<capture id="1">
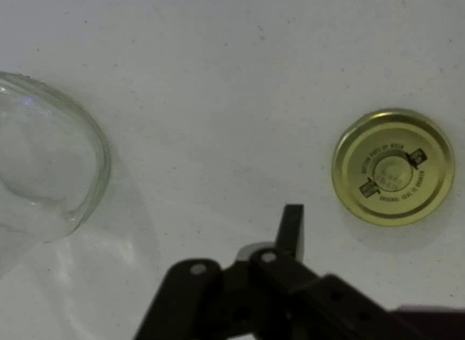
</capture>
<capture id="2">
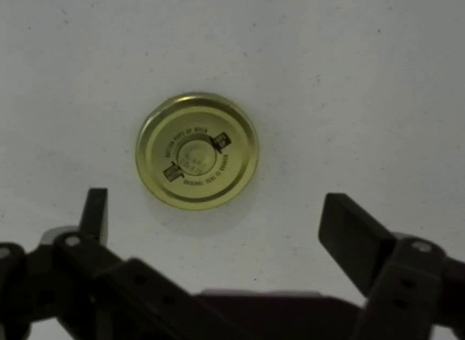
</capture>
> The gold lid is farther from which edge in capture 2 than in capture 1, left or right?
Right.
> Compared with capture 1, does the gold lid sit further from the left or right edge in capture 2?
Right.
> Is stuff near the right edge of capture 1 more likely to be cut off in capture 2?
No.
